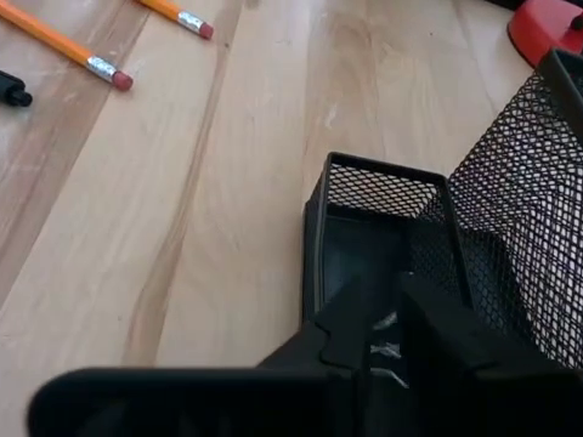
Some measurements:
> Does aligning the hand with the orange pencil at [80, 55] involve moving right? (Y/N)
N
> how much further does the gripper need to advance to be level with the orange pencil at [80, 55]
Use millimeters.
102
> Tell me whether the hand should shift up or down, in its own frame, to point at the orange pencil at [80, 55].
up
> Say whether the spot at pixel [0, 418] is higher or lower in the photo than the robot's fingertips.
lower
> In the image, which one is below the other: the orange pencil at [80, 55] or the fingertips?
the fingertips
